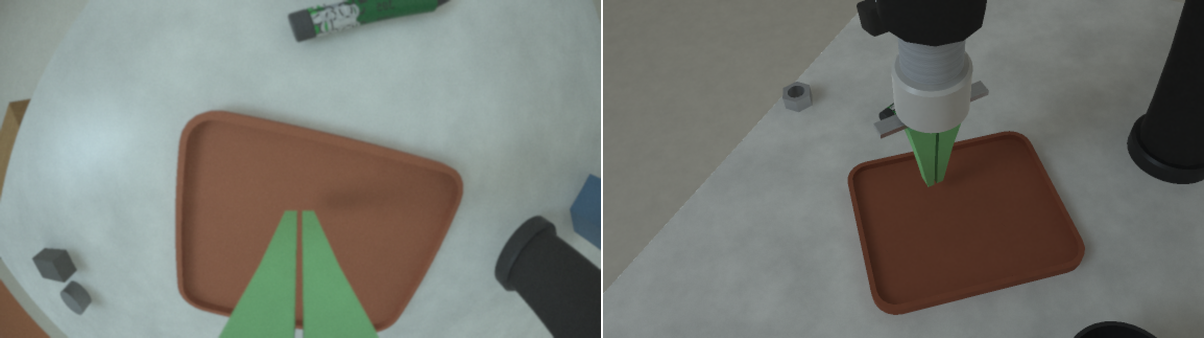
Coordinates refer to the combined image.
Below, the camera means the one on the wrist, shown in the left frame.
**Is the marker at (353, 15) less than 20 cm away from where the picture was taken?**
yep

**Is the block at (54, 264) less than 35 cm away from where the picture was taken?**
yep

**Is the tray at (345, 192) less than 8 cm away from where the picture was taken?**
nope

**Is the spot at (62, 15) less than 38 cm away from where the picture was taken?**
nope

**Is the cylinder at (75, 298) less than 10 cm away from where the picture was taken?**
nope

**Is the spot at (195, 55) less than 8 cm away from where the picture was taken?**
nope

